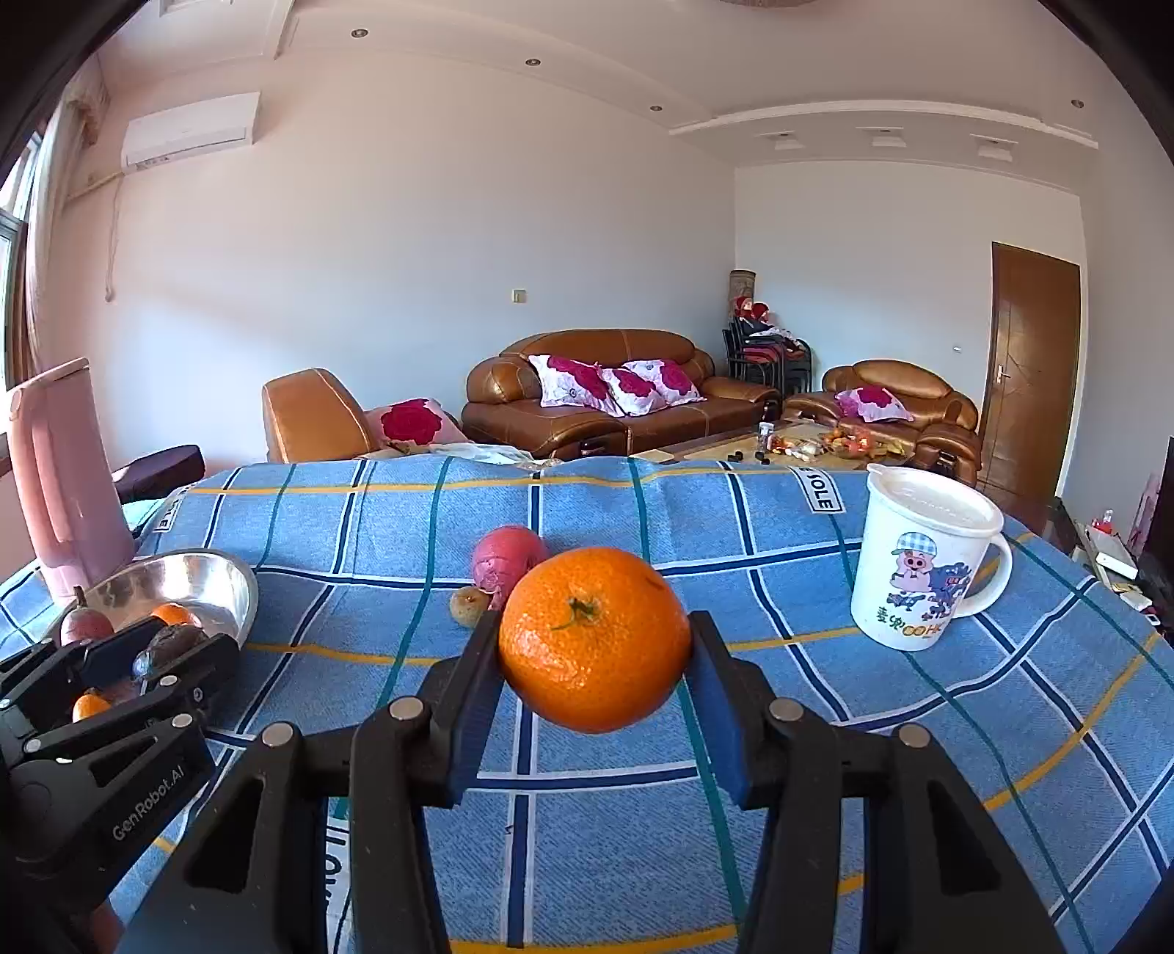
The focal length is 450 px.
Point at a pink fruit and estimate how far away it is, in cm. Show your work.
Pixel: (507, 555)
Edge pixels: (479, 587), (530, 531)
Size in the image = sqrt((530 - 479)^2 + (587 - 531)^2) = 76 px
Real size: about 4.8 cm
Distance from the camera = focal length * real size / size in the image = 450 * 4.8 / 76 = 28.4 cm
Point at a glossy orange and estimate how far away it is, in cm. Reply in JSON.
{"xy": [593, 643], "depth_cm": 9.2}
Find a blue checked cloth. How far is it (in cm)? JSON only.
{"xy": [605, 839], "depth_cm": 14.0}
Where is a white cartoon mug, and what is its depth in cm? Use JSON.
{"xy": [931, 528], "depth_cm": 19.3}
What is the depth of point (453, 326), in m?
2.462
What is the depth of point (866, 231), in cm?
291.2
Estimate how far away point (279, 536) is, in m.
0.315
